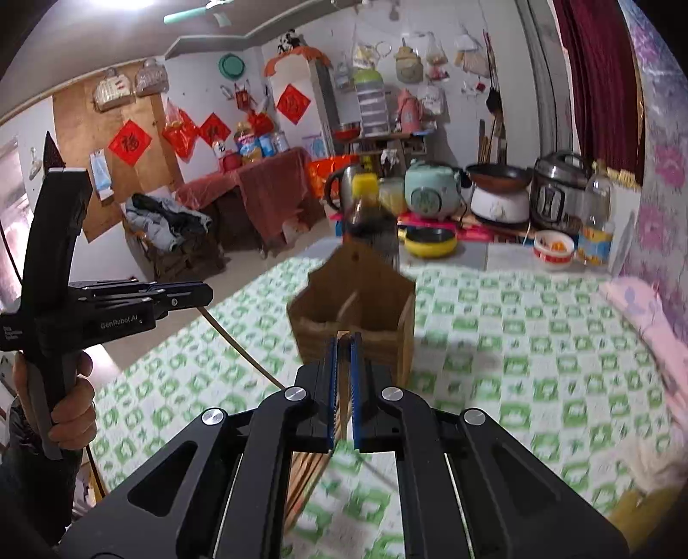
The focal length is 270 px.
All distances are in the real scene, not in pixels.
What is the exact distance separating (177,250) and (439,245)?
183.5 centimetres

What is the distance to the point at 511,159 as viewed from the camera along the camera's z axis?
1690 millimetres

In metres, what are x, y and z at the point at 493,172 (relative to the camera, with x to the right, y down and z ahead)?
(0.558, -0.387, 0.824)

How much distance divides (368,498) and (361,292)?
9.65 inches

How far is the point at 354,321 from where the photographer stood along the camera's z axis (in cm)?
31.5

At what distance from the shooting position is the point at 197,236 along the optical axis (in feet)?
5.727

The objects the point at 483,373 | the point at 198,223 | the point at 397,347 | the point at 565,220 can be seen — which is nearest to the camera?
the point at 397,347

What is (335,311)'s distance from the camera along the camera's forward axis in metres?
0.353

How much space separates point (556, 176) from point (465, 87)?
5.555 ft

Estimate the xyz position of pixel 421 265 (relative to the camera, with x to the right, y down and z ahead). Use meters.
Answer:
(0.195, -0.027, 0.650)

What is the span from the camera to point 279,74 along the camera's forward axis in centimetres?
200.1

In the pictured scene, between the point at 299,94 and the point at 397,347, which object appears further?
the point at 299,94

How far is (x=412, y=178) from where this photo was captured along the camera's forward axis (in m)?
0.914

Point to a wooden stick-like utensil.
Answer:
(342, 387)

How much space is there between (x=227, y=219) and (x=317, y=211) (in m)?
0.855

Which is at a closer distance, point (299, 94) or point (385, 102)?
point (385, 102)

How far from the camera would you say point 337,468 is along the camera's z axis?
0.790 feet

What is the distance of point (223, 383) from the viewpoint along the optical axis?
0.373 m
